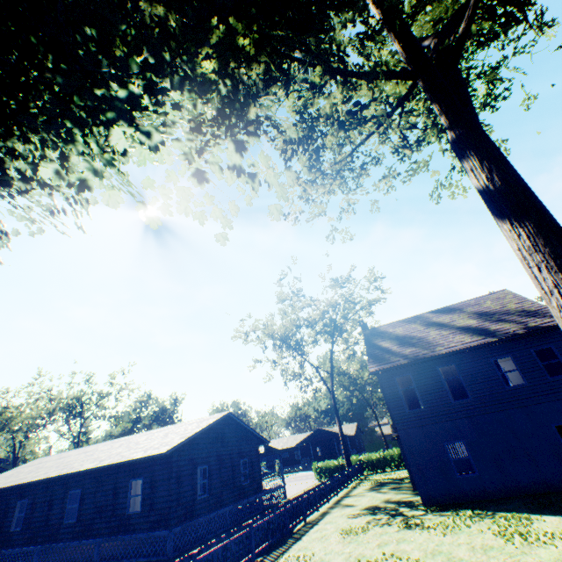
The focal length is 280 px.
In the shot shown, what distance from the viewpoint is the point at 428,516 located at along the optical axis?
12695 mm

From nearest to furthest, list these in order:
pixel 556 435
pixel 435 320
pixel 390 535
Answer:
pixel 390 535
pixel 556 435
pixel 435 320

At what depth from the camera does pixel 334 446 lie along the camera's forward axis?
57.7m

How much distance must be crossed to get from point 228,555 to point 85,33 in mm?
16284

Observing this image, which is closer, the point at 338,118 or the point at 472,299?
the point at 338,118

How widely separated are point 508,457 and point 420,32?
18.5 metres

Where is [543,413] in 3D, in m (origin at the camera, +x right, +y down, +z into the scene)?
(13.19, 6.63, 14.09)

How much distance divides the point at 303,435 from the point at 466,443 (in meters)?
56.7

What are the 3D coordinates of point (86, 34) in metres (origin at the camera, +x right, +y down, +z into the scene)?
(-4.66, -5.90, 6.73)

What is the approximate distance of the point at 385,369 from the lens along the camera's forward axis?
17.5 metres

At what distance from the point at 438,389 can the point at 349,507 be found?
30.1ft

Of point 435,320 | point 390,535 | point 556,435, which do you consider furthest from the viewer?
point 435,320

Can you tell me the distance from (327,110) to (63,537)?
1000 inches

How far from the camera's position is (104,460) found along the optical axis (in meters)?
17.0

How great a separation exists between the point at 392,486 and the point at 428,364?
38.4ft

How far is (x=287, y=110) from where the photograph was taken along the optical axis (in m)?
9.93

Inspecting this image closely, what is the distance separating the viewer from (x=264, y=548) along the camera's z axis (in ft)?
39.2

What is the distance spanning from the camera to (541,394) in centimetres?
1442

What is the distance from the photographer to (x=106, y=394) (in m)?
48.6

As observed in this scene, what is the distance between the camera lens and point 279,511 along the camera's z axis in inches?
546

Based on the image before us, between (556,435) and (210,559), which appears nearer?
(210,559)

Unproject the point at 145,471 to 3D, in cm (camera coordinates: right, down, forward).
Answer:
(-779, 1091, 1612)

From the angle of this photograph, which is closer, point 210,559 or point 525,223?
point 525,223
